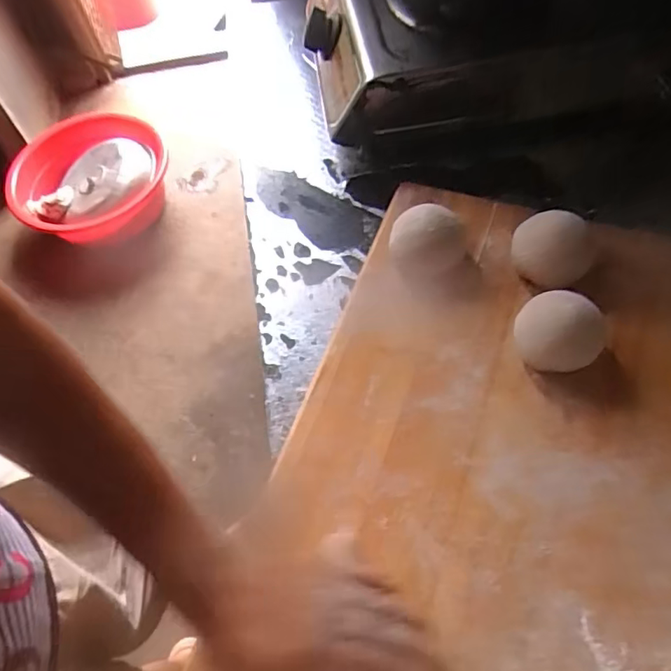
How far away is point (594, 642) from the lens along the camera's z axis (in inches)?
14.62

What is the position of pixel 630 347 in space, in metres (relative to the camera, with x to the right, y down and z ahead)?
(0.259, 0.010, 0.478)

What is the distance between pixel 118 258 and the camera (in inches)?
63.57

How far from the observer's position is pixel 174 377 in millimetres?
1396

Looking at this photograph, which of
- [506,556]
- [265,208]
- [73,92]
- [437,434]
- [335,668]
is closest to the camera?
[335,668]

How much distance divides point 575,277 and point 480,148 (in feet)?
0.737

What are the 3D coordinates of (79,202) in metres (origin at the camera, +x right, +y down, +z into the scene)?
(-0.745, -0.389, 1.584)

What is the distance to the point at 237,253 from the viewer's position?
1.583 metres

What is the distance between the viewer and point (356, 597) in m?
0.358

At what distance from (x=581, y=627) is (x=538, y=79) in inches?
20.94

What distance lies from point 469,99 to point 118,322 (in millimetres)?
1173

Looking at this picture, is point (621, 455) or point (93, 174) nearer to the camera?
point (621, 455)

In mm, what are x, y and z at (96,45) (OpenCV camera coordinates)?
(-847, -1026, 1927)

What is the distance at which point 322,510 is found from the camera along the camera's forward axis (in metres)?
0.425

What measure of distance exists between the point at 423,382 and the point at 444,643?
200 mm

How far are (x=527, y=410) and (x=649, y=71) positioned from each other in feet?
1.342

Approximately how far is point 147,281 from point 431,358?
4.084 ft

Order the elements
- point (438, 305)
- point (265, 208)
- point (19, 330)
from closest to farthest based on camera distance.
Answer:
point (19, 330)
point (438, 305)
point (265, 208)

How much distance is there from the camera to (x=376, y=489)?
43.4cm

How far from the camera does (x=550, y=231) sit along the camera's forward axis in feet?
1.669

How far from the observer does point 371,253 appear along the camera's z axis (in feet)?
1.852

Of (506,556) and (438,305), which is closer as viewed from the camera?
(506,556)

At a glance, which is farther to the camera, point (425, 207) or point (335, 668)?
point (425, 207)
